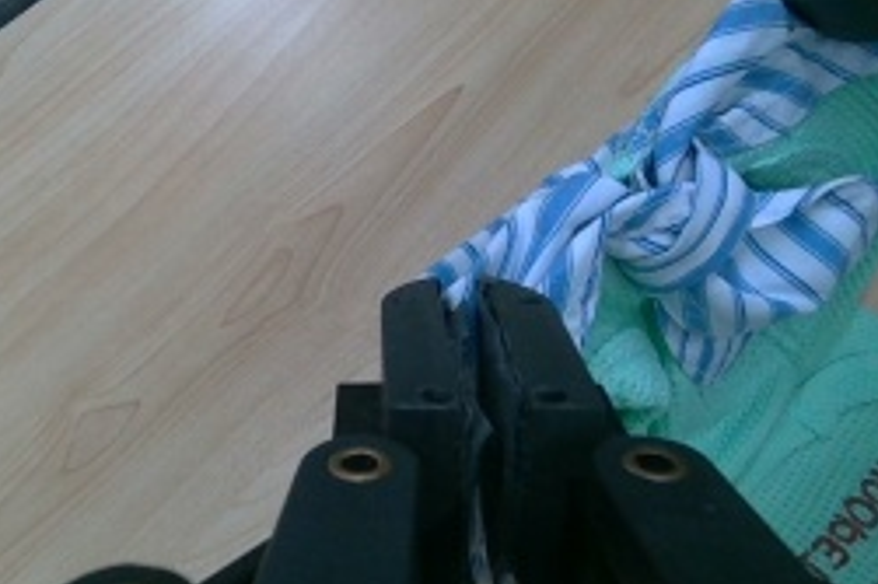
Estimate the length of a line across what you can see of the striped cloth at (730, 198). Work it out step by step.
Actual size ~ 3.9 cm
Endpoints: (649, 110), (822, 298)
Size in the image = sqrt((822 - 649)**2 + (298 - 110)**2) = 255 px
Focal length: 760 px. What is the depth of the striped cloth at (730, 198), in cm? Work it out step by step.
Depth = focal length * actual size / size in the image = 760 * 3.9 / 255 = 11.6 cm
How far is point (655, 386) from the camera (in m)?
0.122
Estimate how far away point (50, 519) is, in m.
0.235
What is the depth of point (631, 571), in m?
0.061
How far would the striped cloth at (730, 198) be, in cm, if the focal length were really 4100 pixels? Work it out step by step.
Depth = focal length * actual size / size in the image = 4100 * 3.9 / 255 = 62.7 cm
